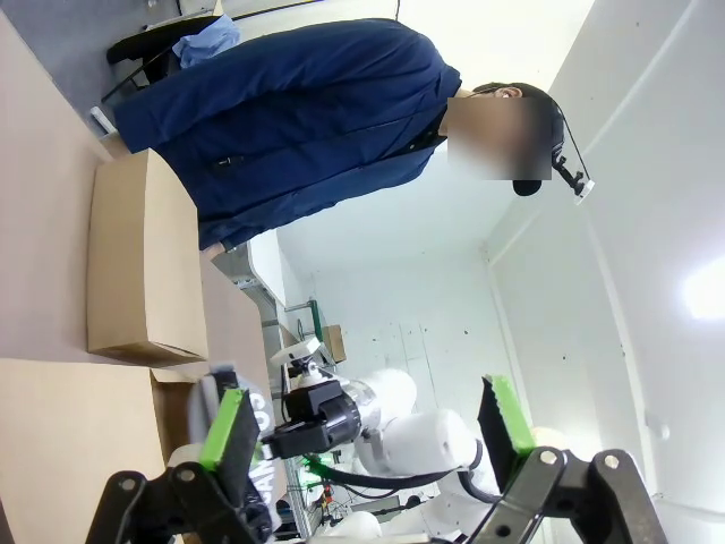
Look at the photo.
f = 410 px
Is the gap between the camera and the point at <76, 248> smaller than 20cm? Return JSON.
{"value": false}
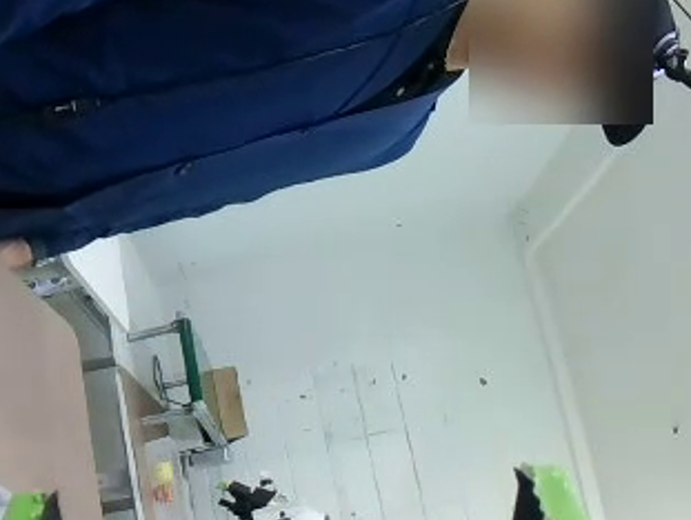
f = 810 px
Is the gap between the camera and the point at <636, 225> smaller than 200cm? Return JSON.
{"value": false}
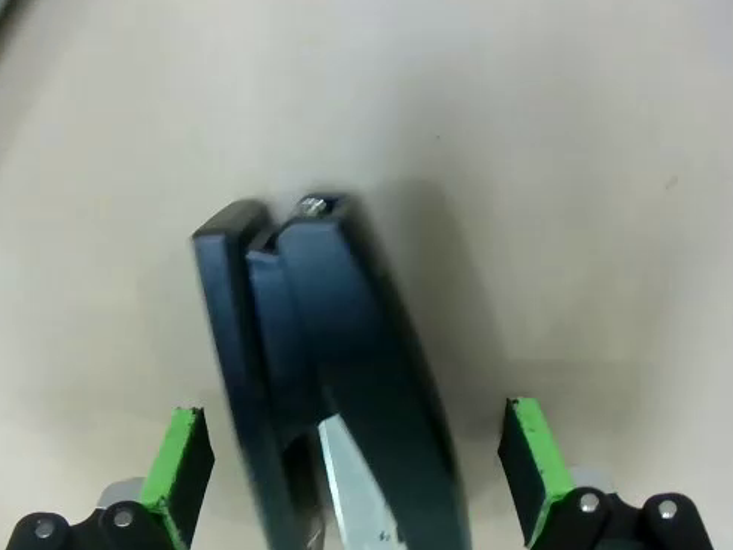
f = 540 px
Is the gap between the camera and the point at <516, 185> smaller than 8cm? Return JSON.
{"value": false}
